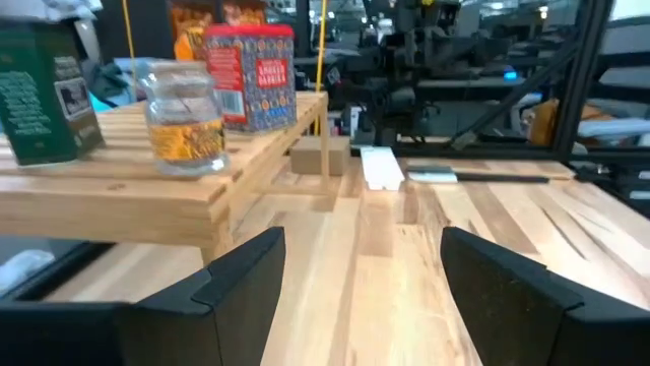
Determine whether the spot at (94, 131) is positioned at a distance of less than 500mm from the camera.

yes

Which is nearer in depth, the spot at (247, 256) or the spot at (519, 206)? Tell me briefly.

The closer one is the spot at (247, 256).

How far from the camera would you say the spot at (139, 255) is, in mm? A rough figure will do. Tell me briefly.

The spot at (139, 255) sits about 407mm away.

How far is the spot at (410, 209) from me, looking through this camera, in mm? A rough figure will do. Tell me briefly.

That's 507mm.

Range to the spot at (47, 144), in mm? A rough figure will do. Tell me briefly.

Its depth is about 192mm.

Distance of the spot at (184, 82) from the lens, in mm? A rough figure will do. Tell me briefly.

The camera is 170mm from the spot at (184, 82).

